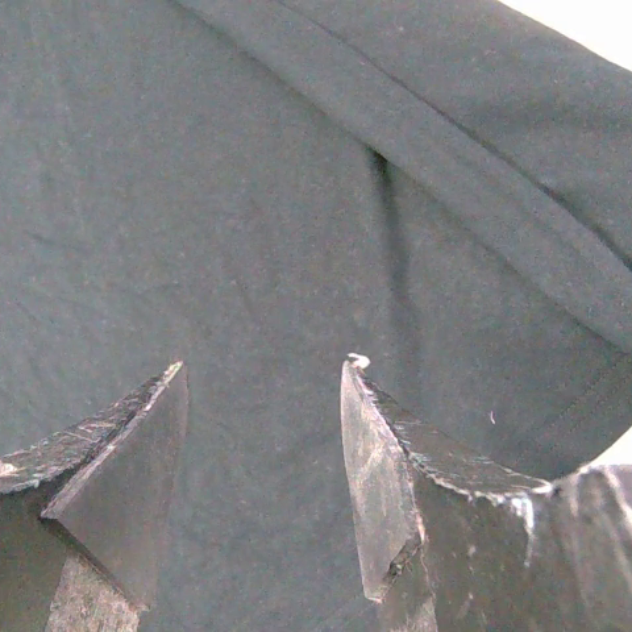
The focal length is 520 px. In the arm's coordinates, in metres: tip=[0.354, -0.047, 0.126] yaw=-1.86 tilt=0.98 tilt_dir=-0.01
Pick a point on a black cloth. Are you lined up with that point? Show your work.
Black cloth: pixel (104, 190)
Going straight down, the gripper lands at: (360, 361)
Gap right in the picture ≈ -0.160 m
Gap up in the picture ≈ 0.104 m
Picture right, in the arm's axes = (cos(yaw), sin(yaw)) = (cos(-1.86), sin(-1.86)) = (-0.285, -0.958)
Picture up, in the arm's axes = (-sin(yaw), cos(yaw)) = (0.958, -0.285)
Move = gap right × picture right + gap up × picture up = -0.160 × (-0.285, -0.958) + 0.104 × (0.958, -0.285) = (0.145, 0.124) m
Target = tip + move = (0.354, -0.047) + (0.145, 0.124) = (0.499, 0.077) m
Length of the move = √(0.145² + 0.124²) = 0.191 m
Lined up (within 0.02 m)? 0.191 ≥ 0.02, so no
